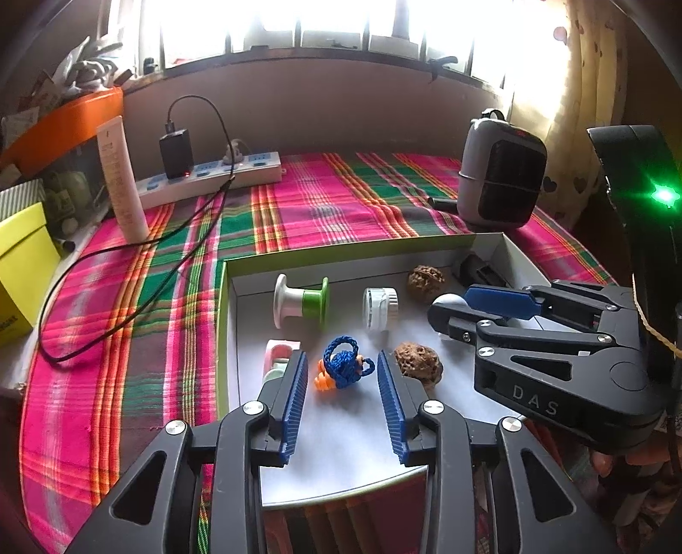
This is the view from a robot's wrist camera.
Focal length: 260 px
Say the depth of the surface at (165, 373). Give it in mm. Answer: 137mm
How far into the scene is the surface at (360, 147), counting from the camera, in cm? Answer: 52.7cm
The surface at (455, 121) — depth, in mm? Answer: 530mm
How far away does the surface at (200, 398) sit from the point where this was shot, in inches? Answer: 5.0in
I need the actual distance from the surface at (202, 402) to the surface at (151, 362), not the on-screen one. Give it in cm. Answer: 5.3cm
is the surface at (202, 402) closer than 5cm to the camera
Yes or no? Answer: no
